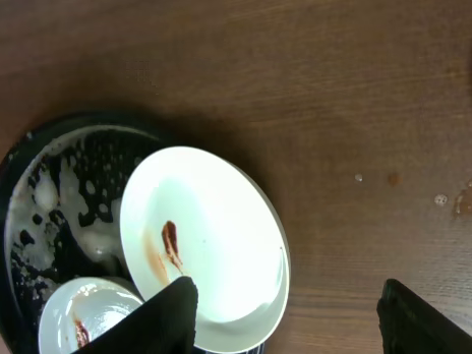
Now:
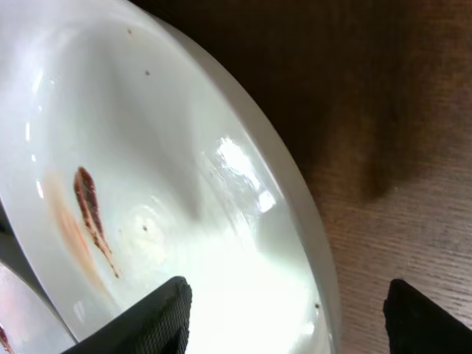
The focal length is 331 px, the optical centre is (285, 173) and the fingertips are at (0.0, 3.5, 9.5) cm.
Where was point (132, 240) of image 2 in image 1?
[195, 252]
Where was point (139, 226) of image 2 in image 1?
[201, 242]
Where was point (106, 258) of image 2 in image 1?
[177, 269]
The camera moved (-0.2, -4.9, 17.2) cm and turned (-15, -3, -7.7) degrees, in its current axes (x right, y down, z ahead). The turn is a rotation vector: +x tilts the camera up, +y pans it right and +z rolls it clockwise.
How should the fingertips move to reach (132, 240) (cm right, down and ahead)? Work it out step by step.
Same point in image 1: (195, 252)
Lens distortion: small
Without the rotation = (195, 252) rotated by (15, 3, 7.7) degrees = (212, 153)
Shift in y = 153 − 240 = -87 px
Pixels from centre = 153 − 173 = -20 px
Depth = (focal length × move down − pixels from centre × move ahead) ÷ shift = (331 × (-4.9) − (-20) × 17.2) ÷ (-87) = (-1621.9 − (-344)) ÷ (-87) = -1277.9 ÷ (-87) = 14.7 cm
Right of the camera = (x − centre x) × depth ÷ focal length = (132 − 285) × 14.7 ÷ 331 = -6.8 cm
Down from the camera = (y − centre y) × depth ÷ focal length = (240 − 173) × 14.7 ÷ 331 = 3.0 cm
From the fingertips = (right, down, depth) − fingertips = (-6.8, 3.0, 14.7) − (0.0, 3.5, 9.5) = (-6.8, -0.5, 5.2) cm
Would closing now pinch that exact spot? no
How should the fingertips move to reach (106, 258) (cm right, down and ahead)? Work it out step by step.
Same point in image 1: (177, 269)
Lens distortion: small
Without the rotation = (177, 269) rotated by (15, 3, 7.7) degrees = (194, 166)
Shift in y = 166 − 258 = -92 px
Pixels from centre = 166 − 173 = -7 px
Depth = (focal length × move down − pixels from centre × move ahead) ÷ shift = (331 × (-4.9) − (-7) × 17.2) ÷ (-92) = (-1621.9 − (-120.4)) ÷ (-92) = -1501.5 ÷ (-92) = 16.3 cm
Right of the camera = (x − centre x) × depth ÷ focal length = (106 − 285) × 16.3 ÷ 331 = -8.8 cm
Down from the camera = (y − centre y) × depth ÷ focal length = (258 − 173) × 16.3 ÷ 331 = 4.2 cm
From the fingertips = (right, down, depth) − fingertips = (-8.8, 4.2, 16.3) − (0.0, 3.5, 9.5) = (-8.8, 0.7, 6.8) cm
Would closing now pinch that exact spot? no
